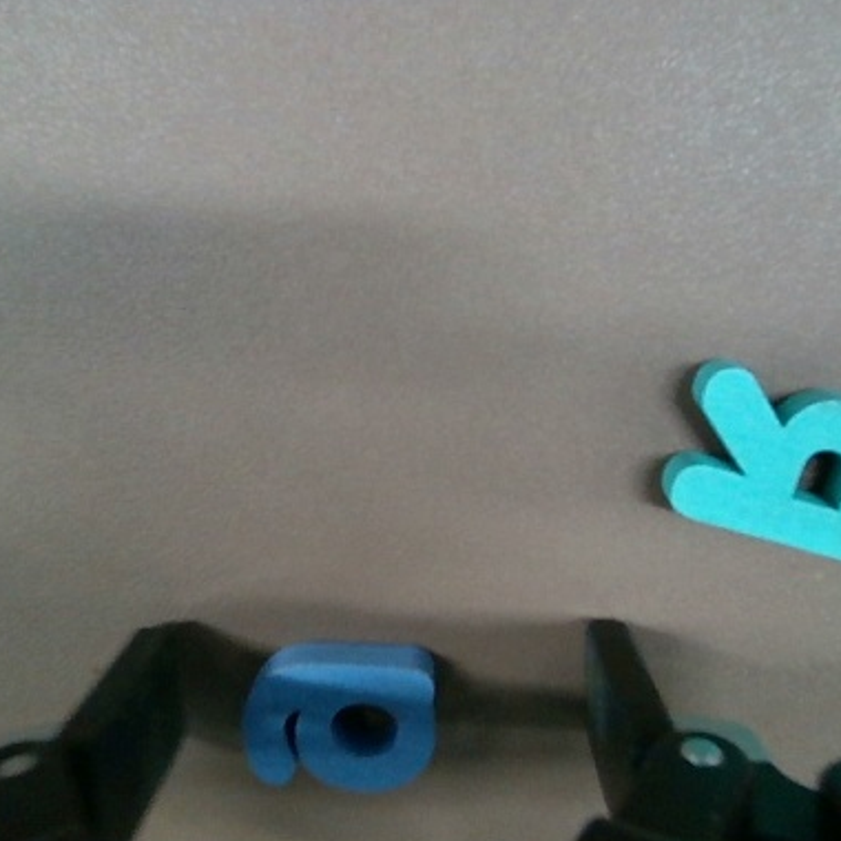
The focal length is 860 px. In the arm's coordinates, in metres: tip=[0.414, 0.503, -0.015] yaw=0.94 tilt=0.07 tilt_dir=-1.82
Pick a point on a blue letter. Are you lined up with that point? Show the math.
Blue letter: pixel (344, 713)
Spot straight below the gripper: (382, 649)
Offset right in the image ~ -0.005 m
Offset up in the image ~ -0.005 m
Image right, in the arm's axes = (cos(yaw), sin(yaw)) = (cos(0.94), sin(0.94)) = (0.590, 0.808)
Image up, in the arm's axes = (-sin(yaw), cos(yaw)) = (-0.808, 0.590)
Move = offset right * image right + offset up * image up = -0.005 * (0.590, 0.808) + (-0.005) * (-0.808, 0.590) = (0.001, -0.007) m
Target = tip + move = (0.414, 0.503) + (0.001, -0.007) = (0.415, 0.496) m
Distance to move = sqrt(0.001**2 + (-0.007)**2) = 0.007 m
Lined up (within 0.02 m)? 0.007 < 0.02, so yes
